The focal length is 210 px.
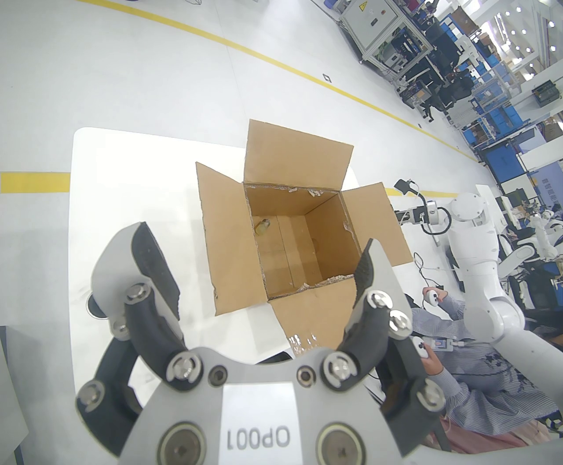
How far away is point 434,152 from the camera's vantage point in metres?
4.311

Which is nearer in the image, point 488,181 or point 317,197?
point 317,197

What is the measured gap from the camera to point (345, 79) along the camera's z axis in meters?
3.054

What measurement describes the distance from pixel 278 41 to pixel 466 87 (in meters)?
4.868

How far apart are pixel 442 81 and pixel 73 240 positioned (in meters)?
6.472

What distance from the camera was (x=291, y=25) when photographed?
108.47 inches

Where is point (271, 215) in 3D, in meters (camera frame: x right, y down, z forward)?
(0.012, -0.044, 0.630)

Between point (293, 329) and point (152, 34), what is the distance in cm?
214.0

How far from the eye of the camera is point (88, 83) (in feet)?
3.557

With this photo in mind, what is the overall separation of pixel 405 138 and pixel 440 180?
112.4 centimetres

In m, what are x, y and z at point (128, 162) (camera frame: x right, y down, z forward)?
(-0.323, -0.156, 0.478)

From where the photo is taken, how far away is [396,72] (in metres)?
4.240

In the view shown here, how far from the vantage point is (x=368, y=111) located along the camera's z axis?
308.4cm

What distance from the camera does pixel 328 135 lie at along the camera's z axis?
222.6cm

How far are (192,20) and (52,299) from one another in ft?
7.647

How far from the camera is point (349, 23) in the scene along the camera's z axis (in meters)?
3.735

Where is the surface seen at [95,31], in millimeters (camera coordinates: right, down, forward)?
(-1118, -1287, 1203)

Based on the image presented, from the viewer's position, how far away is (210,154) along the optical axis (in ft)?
1.976

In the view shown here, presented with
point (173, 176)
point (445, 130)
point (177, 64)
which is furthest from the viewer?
point (445, 130)

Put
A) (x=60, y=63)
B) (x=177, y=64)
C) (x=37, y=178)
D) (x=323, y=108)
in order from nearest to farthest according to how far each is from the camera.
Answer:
(x=37, y=178)
(x=60, y=63)
(x=177, y=64)
(x=323, y=108)

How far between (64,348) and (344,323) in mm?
989

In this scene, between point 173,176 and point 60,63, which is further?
point 60,63
